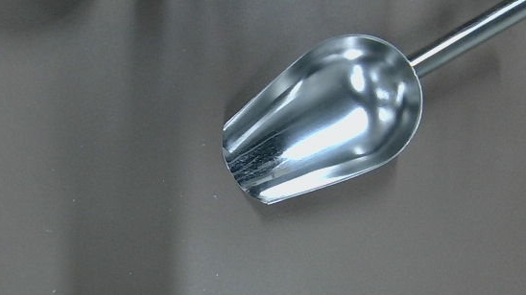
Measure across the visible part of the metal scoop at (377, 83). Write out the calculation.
Physical size ≈ 8.8 cm
Edge pixels: (360, 34), (401, 150)
Size in the image = sqrt((401 - 360)^2 + (150 - 34)^2) = 123 px
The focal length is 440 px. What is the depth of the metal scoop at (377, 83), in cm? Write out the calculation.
Distance from the camera = focal length * physical size / size in the image = 440 * 8.8 / 123 = 31.5 cm
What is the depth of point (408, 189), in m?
0.35
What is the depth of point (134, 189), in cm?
36.0
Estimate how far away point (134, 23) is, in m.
0.36
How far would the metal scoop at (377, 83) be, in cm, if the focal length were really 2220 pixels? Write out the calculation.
Distance from the camera = focal length * physical size / size in the image = 2220 * 8.8 / 123 = 158.8 cm
